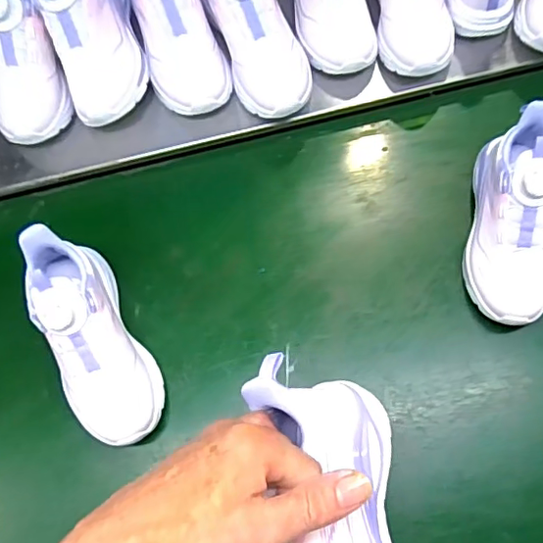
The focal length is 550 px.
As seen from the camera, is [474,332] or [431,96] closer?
[474,332]

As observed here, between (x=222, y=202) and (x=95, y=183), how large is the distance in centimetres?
14.6

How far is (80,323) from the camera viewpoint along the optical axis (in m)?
0.525

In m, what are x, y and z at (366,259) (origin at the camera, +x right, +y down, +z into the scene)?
(0.107, -0.012, 0.609)

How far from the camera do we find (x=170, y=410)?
0.583 m

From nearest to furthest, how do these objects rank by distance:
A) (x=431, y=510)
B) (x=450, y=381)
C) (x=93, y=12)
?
(x=431, y=510) → (x=450, y=381) → (x=93, y=12)

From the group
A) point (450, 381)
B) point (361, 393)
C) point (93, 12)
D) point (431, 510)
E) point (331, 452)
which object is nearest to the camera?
point (331, 452)

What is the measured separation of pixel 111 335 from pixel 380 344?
0.274m

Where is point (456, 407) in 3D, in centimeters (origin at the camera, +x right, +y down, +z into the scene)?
(19.3, 14.2, 54.6)

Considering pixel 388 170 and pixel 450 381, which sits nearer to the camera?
pixel 450 381

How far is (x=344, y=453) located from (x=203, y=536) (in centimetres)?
13.0

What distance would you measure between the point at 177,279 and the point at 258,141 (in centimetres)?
18.6

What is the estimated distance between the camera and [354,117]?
671 mm

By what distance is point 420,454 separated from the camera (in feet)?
1.723

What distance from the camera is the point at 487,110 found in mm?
676

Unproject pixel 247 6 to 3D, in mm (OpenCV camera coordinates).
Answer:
(-22, -273, 605)

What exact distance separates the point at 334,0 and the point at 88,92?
283mm

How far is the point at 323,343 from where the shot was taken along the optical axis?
0.582 metres

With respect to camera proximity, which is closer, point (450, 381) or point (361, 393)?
point (361, 393)

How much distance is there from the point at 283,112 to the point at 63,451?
0.443 meters

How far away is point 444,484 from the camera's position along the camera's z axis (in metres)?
0.514

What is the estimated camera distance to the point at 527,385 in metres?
0.553

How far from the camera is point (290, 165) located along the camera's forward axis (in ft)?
2.128
